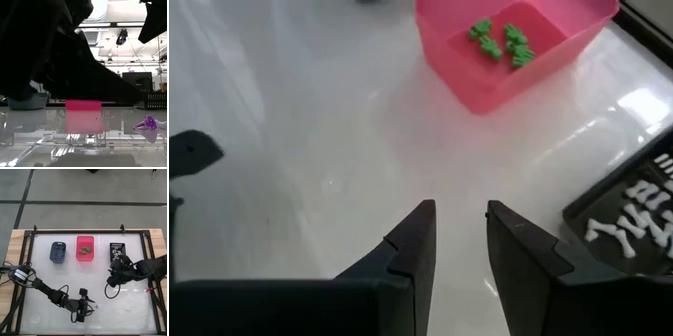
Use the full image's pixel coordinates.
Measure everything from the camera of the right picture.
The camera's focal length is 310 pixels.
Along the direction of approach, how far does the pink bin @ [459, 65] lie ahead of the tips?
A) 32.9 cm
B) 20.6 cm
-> B
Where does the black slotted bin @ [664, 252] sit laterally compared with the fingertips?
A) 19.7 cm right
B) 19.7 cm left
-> A
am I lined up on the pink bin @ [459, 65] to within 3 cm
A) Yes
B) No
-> B
